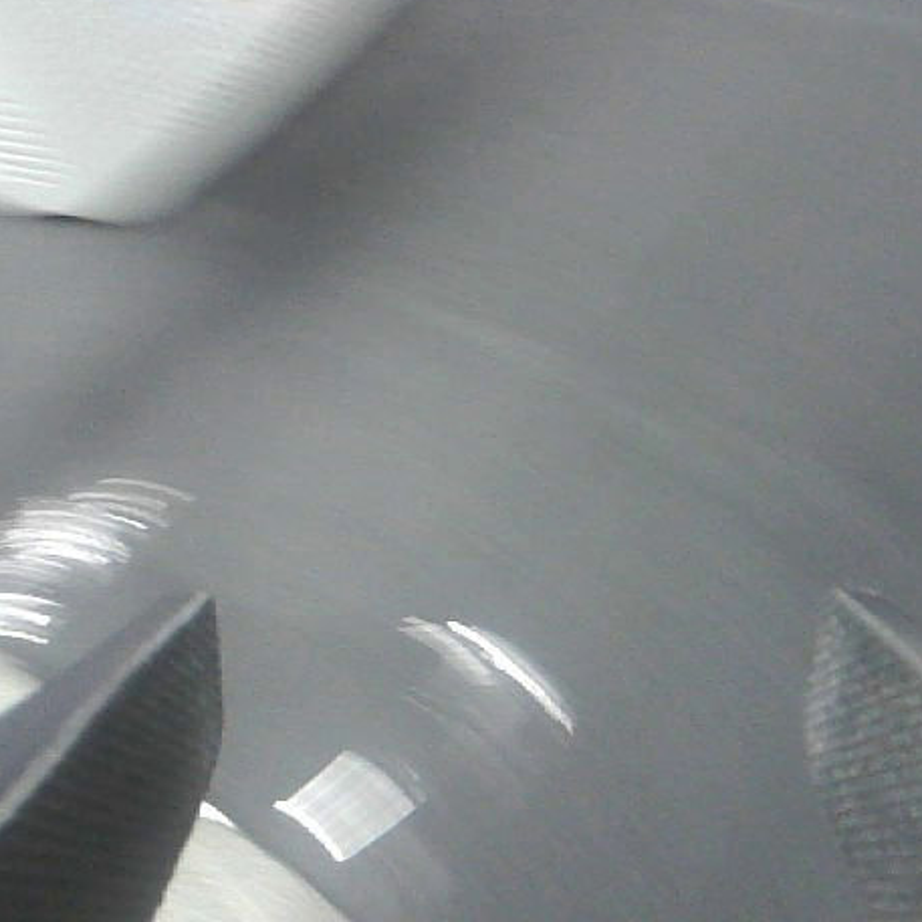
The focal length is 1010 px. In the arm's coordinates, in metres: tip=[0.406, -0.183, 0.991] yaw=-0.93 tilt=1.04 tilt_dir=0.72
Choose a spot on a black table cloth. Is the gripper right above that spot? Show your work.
Black table cloth: at (674, 319)
Spot straight below the gripper: below the picture
Error right in the picture: about 0.052 m
Error up in the picture: about 0.278 m
Picture right, in the arm's axes = (cos(yaw), sin(yaw)) = (cos(-0.93), sin(-0.93)) = (0.598, -0.802)
Picture up, in the arm's axes = (-sin(yaw), cos(yaw)) = (0.802, 0.598)
Move = error right * picture right + error up * picture up = 0.052 * (0.598, -0.802) + 0.278 * (0.802, 0.598) = (0.254, 0.125) m
Target = tip + move = (0.406, -0.183) + (0.254, 0.125) = (0.660, -0.058) m
Distance to move = sqrt(0.254^2 + 0.125^2) = 0.283 m
Lined up (within 0.02 m)? 0.283 >= 0.02, so no
